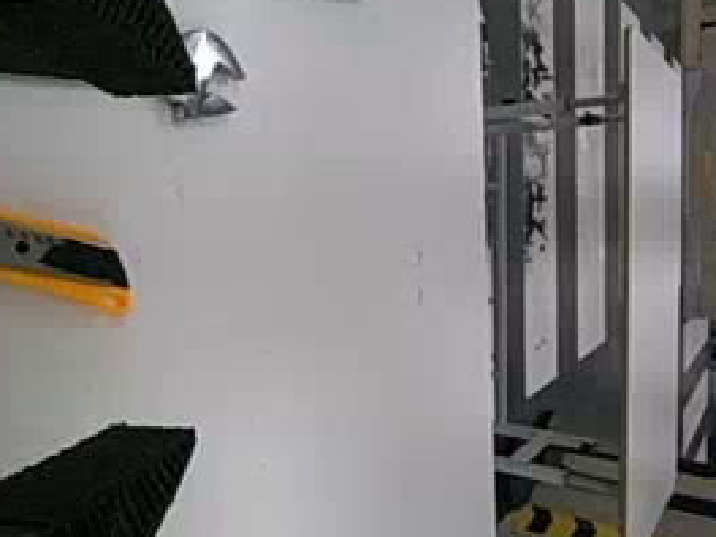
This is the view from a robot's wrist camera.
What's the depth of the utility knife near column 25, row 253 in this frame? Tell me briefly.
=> The utility knife near column 25, row 253 is at a depth of 10.4in.
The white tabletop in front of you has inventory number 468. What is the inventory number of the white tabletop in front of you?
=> 468
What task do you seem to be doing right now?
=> I seem to be reaching to pick up a utility knife from a white table.
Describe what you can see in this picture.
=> Two black ridged gripper fingers sit either side of a yellow and grey utility knife on a white tabletop, with a shiny metal object nearby and another white table and striped floor areas in the background.
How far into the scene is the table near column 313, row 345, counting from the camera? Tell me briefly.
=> In camera coordinates, the table near column 313, row 345 has a depth of 17.1in.
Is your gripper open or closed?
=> It's open.
